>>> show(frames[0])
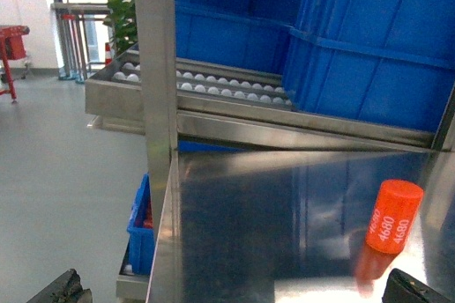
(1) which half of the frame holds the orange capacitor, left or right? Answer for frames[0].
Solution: right
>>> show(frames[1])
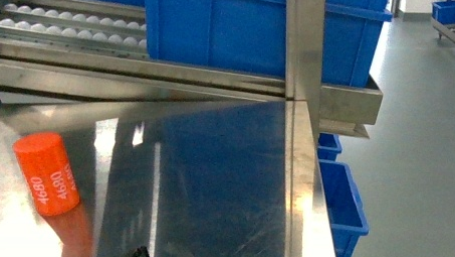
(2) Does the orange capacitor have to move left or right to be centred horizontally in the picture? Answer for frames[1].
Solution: right
